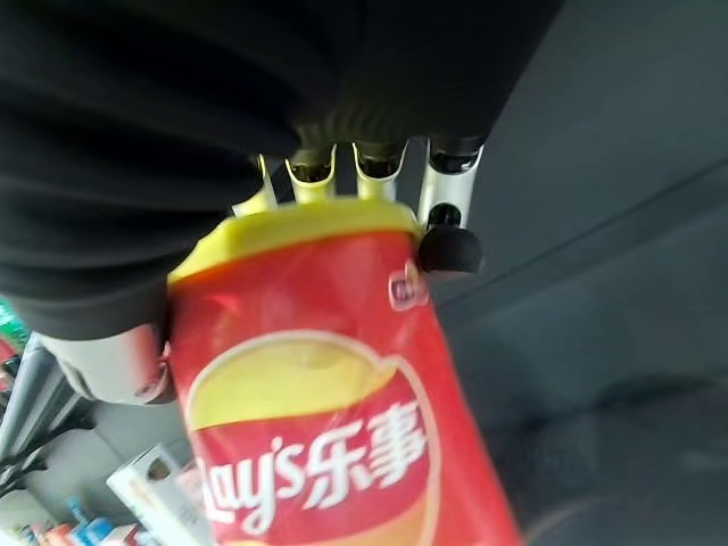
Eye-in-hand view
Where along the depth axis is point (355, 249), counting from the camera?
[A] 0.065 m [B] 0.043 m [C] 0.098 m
[C] 0.098 m
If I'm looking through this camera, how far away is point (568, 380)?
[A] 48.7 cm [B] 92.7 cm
[A] 48.7 cm
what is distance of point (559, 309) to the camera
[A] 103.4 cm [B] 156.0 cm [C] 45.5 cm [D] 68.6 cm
[C] 45.5 cm
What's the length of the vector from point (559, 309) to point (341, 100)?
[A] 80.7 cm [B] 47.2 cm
[B] 47.2 cm
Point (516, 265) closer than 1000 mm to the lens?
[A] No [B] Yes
[B] Yes
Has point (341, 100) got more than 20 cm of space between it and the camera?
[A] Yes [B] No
[B] No
